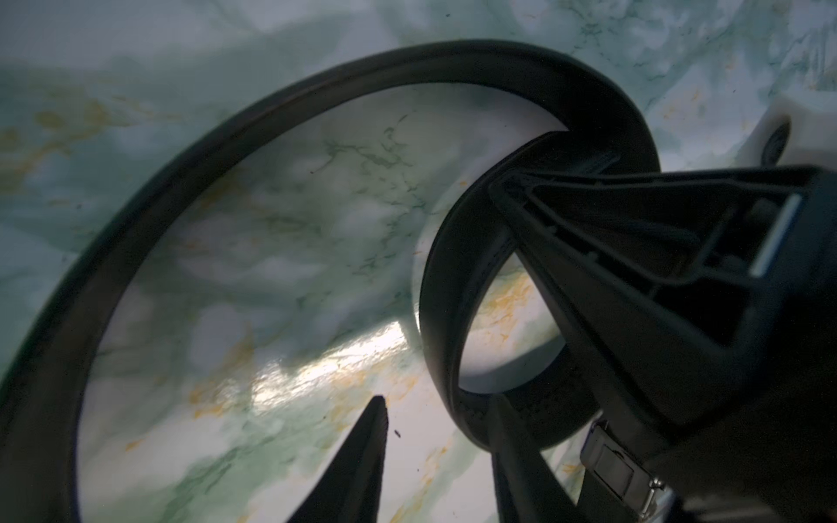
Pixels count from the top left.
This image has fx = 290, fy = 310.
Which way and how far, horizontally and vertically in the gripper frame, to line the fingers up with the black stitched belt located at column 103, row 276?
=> Move 9.4 cm to the left and 4.3 cm up.
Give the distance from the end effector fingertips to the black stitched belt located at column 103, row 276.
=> Close to 10.4 cm.
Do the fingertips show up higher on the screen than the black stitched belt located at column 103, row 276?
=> No.
